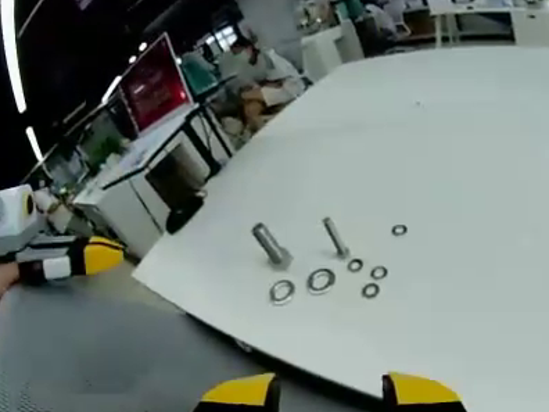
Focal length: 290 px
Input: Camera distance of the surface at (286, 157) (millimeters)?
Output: 656 millimeters.
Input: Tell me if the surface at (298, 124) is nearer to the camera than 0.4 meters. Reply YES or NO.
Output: NO.
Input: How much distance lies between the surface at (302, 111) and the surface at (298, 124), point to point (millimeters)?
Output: 97 millimeters.
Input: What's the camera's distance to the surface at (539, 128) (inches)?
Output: 13.3 inches.
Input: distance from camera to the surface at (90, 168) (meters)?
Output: 4.002 meters.
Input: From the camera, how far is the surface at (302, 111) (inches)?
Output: 34.3 inches.
